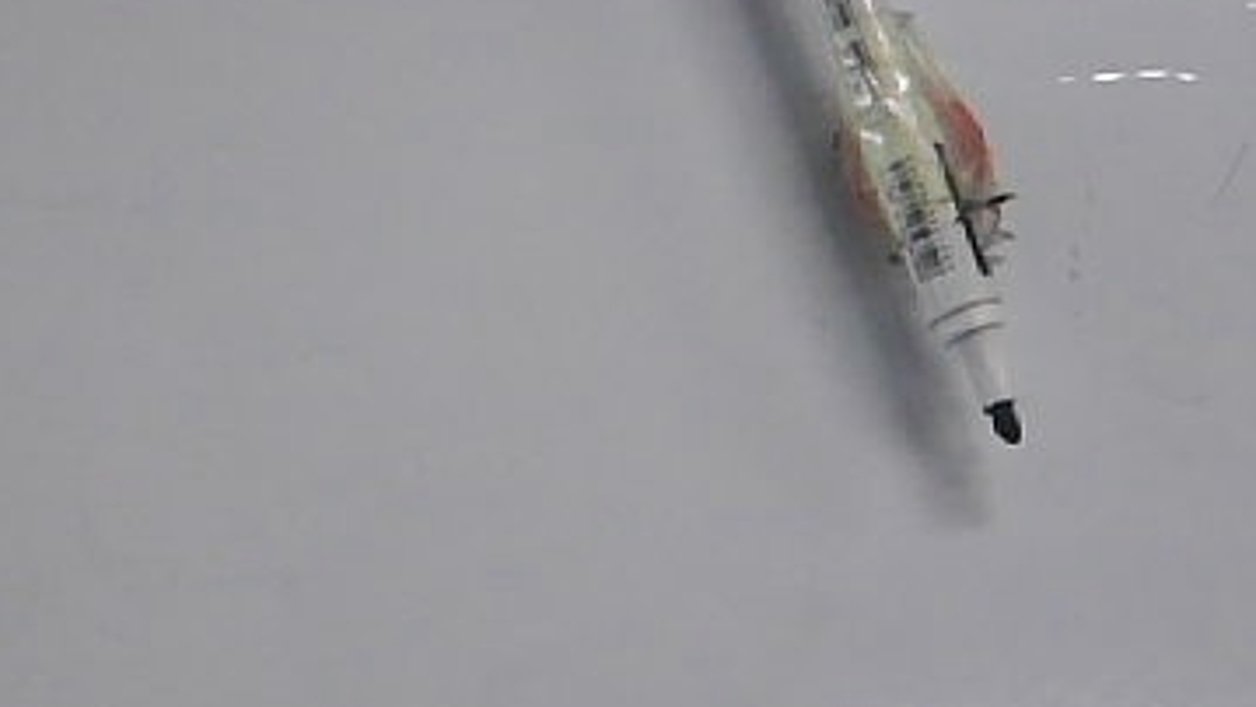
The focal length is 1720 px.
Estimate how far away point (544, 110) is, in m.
0.35
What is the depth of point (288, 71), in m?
0.35
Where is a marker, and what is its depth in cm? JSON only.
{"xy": [925, 162], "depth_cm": 32.3}
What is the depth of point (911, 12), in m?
0.36
